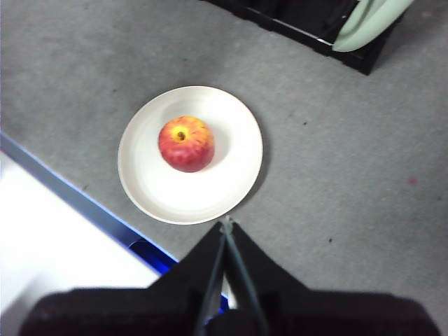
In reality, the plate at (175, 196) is 20.1 cm wide.
